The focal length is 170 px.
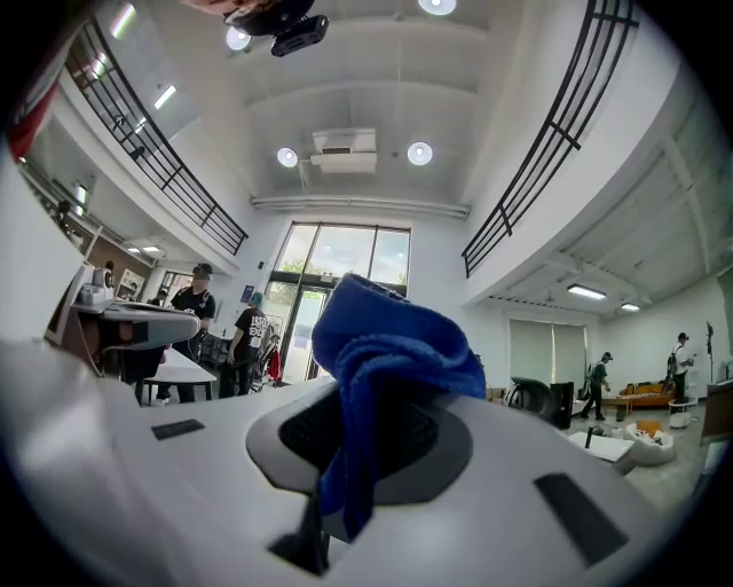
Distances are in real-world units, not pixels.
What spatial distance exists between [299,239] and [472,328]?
15.372 ft

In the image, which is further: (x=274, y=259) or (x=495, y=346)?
(x=274, y=259)

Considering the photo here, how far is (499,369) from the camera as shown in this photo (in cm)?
274.1

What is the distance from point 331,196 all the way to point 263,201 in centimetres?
210.6

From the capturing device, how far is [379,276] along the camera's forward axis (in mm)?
3860

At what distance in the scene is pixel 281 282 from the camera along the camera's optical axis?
4022 mm

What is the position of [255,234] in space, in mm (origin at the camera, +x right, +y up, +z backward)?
(-3176, 1580, -4290)

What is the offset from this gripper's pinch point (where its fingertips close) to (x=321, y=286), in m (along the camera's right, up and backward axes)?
(-1.056, 0.141, -3.777)

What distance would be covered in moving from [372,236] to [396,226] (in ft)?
2.185

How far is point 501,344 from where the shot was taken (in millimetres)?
2882

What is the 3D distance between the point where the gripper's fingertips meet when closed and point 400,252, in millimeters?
4091

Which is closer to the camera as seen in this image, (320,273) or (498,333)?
(498,333)

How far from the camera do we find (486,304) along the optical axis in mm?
3162

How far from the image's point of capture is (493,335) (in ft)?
9.714

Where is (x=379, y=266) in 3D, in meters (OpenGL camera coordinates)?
(0.284, 0.541, -3.951)

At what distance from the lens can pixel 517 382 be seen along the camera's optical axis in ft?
1.908

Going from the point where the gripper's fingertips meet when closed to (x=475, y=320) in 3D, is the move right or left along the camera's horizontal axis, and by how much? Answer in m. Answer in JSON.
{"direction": "right", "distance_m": 2.177}

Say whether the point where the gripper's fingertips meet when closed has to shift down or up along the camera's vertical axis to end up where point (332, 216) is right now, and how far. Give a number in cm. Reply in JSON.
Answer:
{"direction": "up", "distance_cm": 196.6}

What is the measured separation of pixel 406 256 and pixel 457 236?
1322 mm

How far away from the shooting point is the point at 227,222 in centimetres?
360.8

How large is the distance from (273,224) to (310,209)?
1172 mm

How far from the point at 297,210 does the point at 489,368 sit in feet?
19.811

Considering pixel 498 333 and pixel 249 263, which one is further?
pixel 249 263

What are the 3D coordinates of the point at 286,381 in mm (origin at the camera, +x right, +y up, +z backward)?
(-1733, -1968, -3259)

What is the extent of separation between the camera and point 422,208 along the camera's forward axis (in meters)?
3.760
